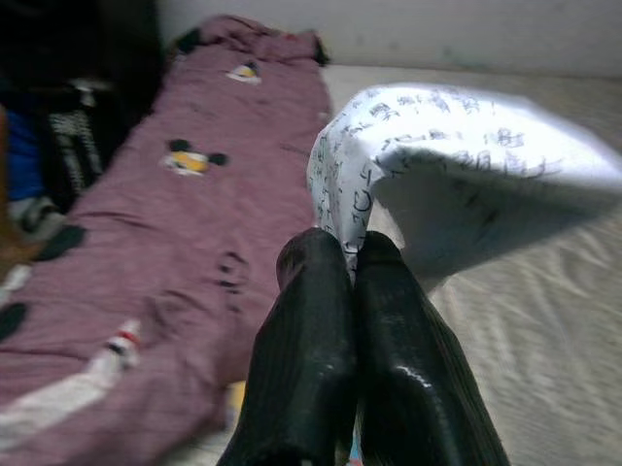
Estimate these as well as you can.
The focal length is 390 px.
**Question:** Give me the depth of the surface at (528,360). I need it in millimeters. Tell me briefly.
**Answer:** Close to 457mm.

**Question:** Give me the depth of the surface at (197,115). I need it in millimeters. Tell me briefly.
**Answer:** Close to 892mm.

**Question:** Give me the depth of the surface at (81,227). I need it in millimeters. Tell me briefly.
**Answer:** Close to 585mm.

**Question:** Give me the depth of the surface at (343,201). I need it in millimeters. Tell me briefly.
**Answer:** Close to 77mm.

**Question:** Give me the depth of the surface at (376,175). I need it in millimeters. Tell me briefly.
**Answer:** Close to 70mm.

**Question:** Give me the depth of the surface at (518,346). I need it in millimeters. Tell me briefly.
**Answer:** Close to 472mm.

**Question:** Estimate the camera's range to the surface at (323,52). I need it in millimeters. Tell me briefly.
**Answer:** Maybe 1268mm.

